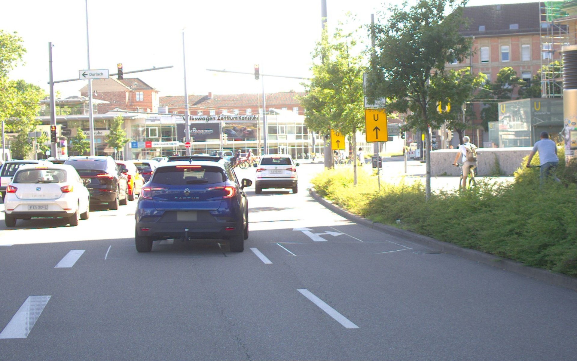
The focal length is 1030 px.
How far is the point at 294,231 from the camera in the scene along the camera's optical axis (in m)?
21.6

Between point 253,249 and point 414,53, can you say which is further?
point 414,53

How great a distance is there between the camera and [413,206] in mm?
22274

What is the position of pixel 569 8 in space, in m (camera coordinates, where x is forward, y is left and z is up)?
(70.47, -19.37, 11.45)

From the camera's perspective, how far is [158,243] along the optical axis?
16983mm

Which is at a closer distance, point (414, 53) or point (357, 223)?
point (414, 53)

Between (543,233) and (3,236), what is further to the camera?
(3,236)

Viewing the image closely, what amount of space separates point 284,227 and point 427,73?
5.09 metres

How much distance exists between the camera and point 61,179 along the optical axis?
23.5 meters

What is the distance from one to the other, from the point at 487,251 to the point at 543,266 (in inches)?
107

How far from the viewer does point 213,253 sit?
55.5 feet

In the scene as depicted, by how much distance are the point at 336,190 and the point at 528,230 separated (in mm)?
21605

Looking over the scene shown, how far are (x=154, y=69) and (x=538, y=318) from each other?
143ft

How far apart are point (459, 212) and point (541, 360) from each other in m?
9.41

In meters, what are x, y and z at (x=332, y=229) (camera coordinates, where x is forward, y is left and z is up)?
(21.94, -0.98, -1.13)

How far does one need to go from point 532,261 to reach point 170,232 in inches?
229

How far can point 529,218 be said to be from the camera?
14.0 m

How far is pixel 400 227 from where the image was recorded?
21082mm

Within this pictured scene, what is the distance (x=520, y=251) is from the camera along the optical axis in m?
13.3

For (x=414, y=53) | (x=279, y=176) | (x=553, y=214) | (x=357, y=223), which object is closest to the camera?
(x=553, y=214)

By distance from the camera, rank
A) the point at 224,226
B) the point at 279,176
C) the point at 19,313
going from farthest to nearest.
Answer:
1. the point at 279,176
2. the point at 224,226
3. the point at 19,313

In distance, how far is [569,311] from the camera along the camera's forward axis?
33.7 feet

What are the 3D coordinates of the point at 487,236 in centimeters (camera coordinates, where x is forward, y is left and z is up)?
(1512, -295, -87)
